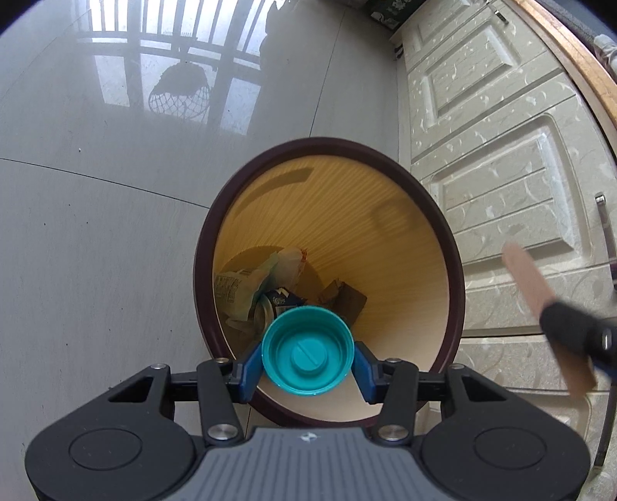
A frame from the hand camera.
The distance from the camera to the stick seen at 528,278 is 11.4 centimeters.
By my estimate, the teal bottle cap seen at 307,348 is 14.7 centimeters from the camera.
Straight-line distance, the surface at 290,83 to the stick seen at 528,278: 64.2 centimeters.
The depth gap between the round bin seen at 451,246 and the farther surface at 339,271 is 15.0 centimeters.
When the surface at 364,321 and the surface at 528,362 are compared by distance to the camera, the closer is the surface at 528,362.
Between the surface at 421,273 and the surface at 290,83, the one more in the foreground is the surface at 421,273.
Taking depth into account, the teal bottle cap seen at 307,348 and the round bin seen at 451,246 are 19.9 centimeters apart.
